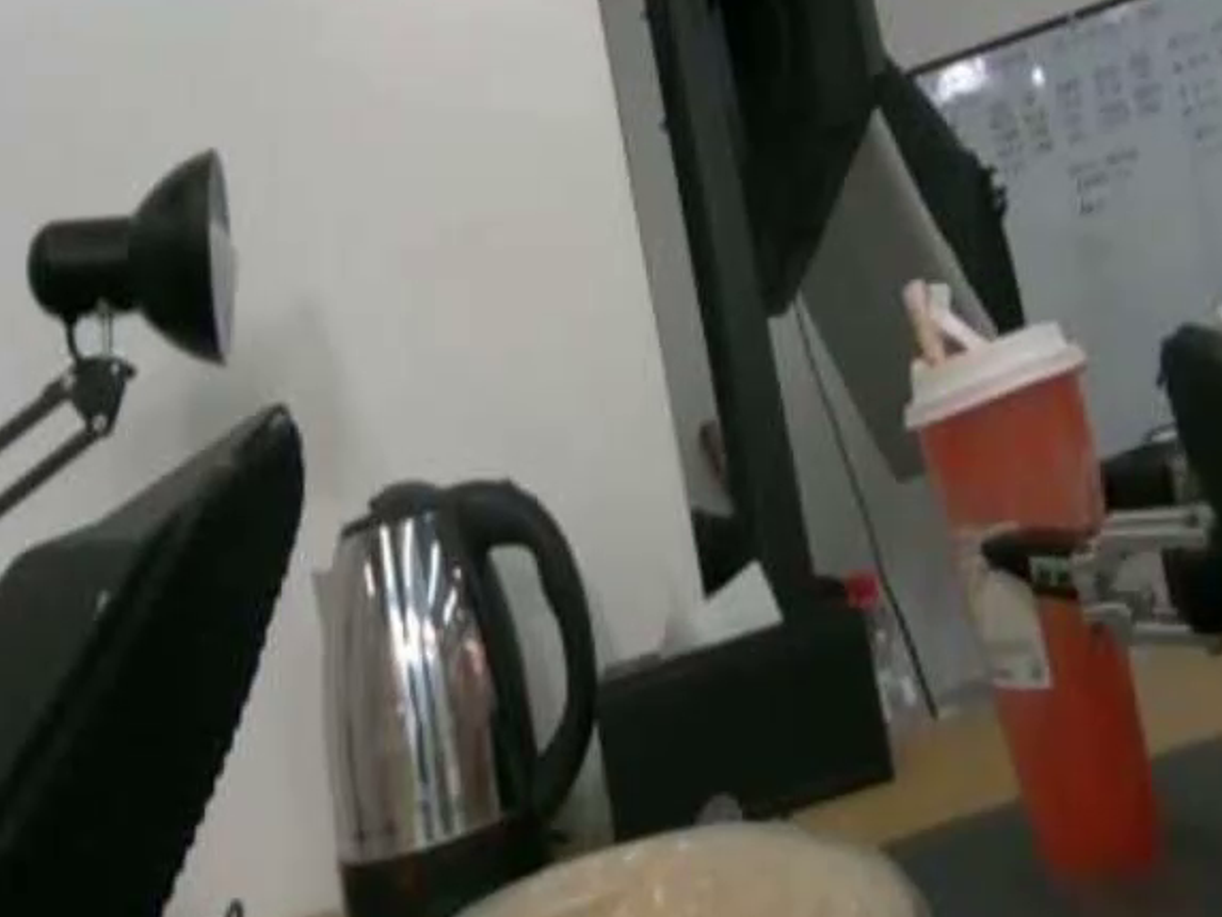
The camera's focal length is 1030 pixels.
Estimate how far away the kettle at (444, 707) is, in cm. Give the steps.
Physical span ≈ 19.9 cm
Endpoints: (327, 717), (595, 696)
Span in the image = √((595 − 327)² + (717 − 696)²) = 269 px
Depth = focal length × physical span / span in the image = 1030 × 19.9 / 269 = 76.2 cm
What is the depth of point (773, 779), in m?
0.758
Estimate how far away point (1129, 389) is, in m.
2.912
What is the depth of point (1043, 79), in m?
2.836
